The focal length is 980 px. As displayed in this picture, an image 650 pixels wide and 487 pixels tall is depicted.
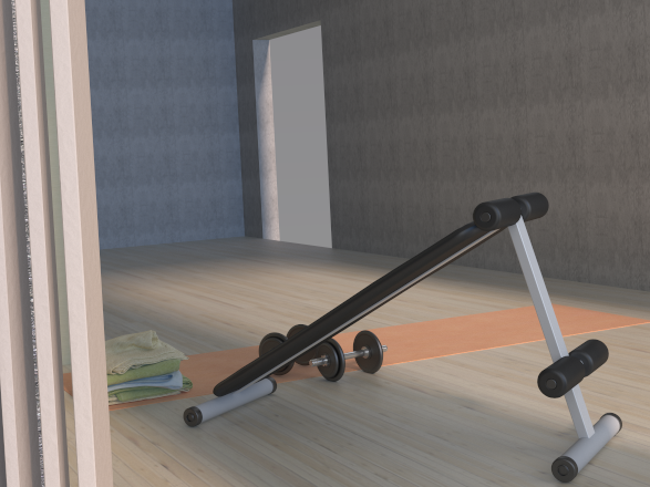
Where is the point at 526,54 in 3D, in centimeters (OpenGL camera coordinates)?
(131, 123, -647)

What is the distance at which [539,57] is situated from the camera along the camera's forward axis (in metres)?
6.36

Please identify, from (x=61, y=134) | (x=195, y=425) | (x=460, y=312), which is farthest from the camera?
(x=460, y=312)

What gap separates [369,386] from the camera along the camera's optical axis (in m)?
3.81

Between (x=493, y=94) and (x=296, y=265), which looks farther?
(x=296, y=265)

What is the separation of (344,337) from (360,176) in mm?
3754

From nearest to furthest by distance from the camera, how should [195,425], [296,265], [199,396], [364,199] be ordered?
[195,425] < [199,396] < [296,265] < [364,199]

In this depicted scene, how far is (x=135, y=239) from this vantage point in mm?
9976

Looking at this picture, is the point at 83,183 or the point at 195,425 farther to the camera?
the point at 195,425

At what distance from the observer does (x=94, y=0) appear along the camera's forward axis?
31.5ft

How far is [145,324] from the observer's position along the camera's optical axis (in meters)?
5.35

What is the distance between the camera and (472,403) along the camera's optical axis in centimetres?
353

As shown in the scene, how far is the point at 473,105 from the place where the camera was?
275 inches

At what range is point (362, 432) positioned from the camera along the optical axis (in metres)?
3.22

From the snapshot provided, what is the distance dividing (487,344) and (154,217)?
6139mm

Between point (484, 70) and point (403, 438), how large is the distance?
13.8 ft

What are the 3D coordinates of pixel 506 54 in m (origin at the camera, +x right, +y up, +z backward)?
(1.21, 1.26, -6.64)

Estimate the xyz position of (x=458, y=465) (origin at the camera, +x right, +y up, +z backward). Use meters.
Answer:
(0.38, -0.63, -2.88)

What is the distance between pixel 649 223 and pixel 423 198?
2.18 meters

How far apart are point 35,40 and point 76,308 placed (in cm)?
23

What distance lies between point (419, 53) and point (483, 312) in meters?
2.83

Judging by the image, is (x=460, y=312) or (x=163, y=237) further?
(x=163, y=237)

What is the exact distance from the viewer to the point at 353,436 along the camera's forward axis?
318cm
